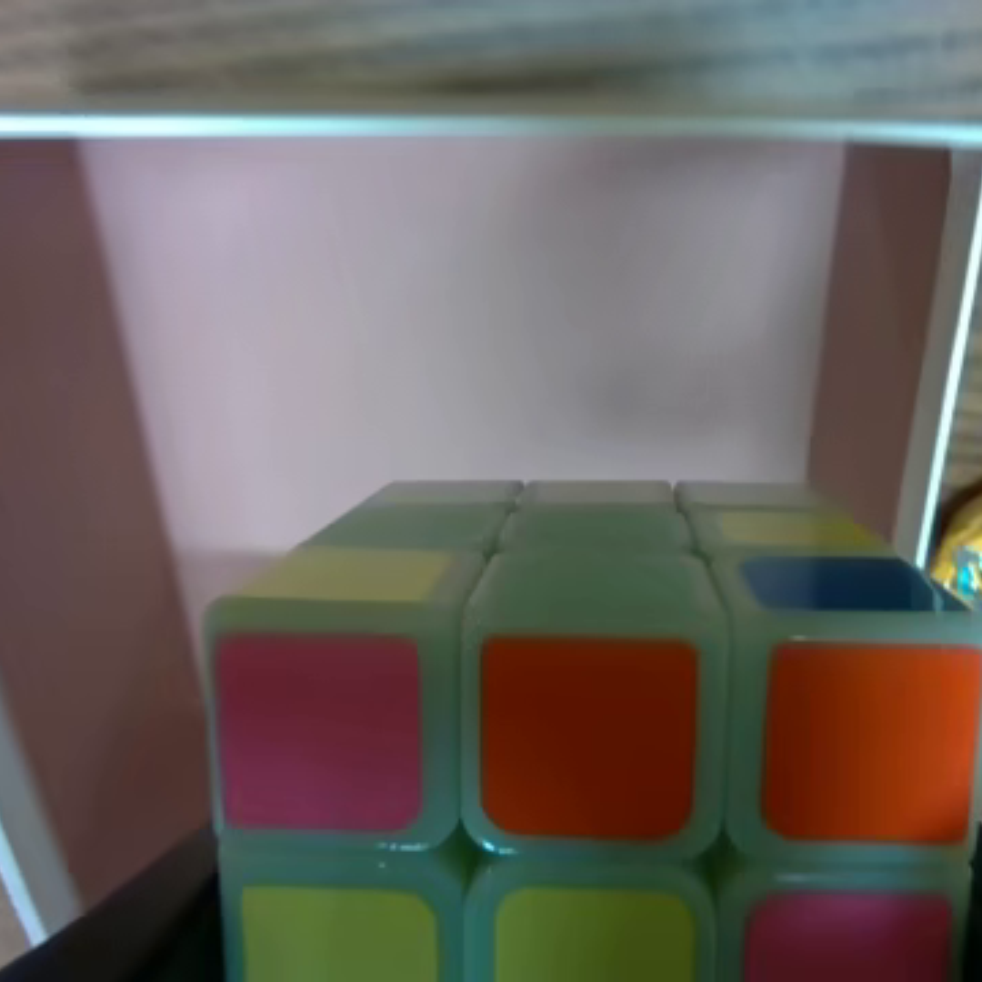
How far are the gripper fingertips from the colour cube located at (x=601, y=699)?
1.5 inches
